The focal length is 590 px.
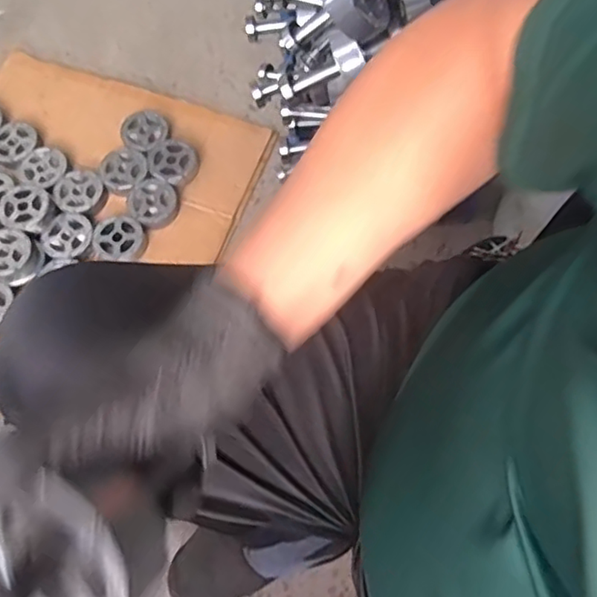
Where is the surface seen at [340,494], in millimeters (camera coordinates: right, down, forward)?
(34, 153, 471)

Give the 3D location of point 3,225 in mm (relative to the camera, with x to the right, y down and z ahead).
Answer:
(-455, -115, 949)

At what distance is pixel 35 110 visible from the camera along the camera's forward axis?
109.1cm

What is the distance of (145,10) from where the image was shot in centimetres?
117.2

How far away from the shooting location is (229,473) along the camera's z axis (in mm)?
426

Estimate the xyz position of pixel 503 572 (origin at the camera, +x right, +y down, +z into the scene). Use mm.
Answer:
(102, 135, 295)

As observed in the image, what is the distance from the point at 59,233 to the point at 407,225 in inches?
30.70

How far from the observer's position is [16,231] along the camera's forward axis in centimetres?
94.5

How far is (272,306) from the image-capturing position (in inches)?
11.78

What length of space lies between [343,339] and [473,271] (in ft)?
0.479

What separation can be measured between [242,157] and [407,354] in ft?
2.150

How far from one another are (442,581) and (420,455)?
0.070m

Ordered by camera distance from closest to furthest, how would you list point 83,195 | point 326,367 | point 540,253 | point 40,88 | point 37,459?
point 37,459, point 540,253, point 326,367, point 83,195, point 40,88

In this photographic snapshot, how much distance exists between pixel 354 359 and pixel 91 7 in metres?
1.056

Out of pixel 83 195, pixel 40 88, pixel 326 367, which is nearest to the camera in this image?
pixel 326 367

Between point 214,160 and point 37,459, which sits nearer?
point 37,459

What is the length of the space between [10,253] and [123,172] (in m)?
0.213

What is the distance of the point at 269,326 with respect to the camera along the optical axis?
0.985 feet

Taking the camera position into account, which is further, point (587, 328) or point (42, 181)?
point (42, 181)

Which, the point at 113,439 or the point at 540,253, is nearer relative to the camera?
the point at 113,439

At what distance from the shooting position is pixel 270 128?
1.069 meters

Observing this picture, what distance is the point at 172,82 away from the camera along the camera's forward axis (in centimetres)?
110.5

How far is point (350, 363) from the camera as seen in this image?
1.450 ft
